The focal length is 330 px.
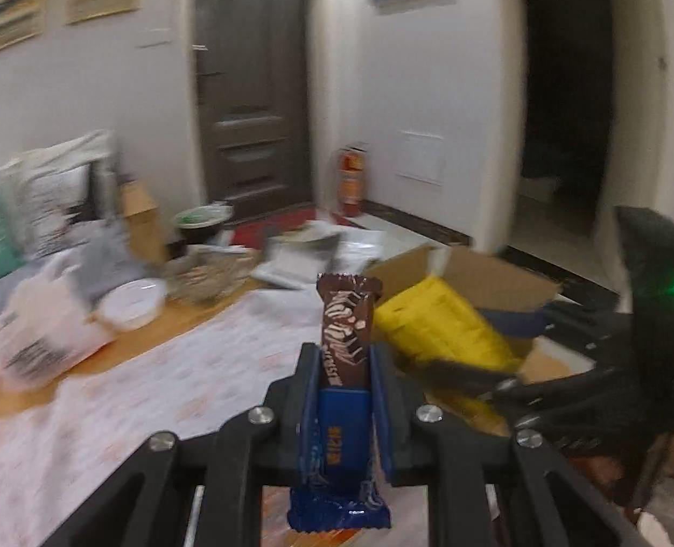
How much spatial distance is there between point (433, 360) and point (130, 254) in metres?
1.165

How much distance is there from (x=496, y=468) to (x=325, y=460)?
56 mm

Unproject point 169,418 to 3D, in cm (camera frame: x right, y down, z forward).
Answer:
(-21.8, 18.9, 36.1)

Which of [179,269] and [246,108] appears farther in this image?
[246,108]

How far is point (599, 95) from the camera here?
153.3cm

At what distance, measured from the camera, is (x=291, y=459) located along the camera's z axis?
2.74 inches

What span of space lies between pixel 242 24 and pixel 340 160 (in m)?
1.164

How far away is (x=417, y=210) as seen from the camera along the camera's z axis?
6.482ft

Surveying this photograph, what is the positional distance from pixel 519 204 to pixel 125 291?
290.3 centimetres

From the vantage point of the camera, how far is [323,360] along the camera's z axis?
0.385 feet

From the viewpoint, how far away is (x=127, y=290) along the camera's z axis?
0.568m

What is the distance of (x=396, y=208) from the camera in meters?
2.116

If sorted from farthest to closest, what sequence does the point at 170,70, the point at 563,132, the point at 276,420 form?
the point at 563,132 > the point at 170,70 > the point at 276,420

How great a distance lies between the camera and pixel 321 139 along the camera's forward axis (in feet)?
7.257

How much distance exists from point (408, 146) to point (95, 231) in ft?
5.740

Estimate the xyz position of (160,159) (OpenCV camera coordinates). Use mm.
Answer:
(-953, -606, 1515)

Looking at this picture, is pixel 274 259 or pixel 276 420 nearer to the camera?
pixel 276 420

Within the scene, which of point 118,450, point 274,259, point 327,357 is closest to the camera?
point 327,357

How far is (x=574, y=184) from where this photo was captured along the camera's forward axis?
219.0 cm

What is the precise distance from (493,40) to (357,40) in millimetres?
970

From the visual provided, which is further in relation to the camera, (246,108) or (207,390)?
(246,108)

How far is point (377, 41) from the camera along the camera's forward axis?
166.5 cm

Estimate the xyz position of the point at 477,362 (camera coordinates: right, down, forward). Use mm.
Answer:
(82, 52, 176)
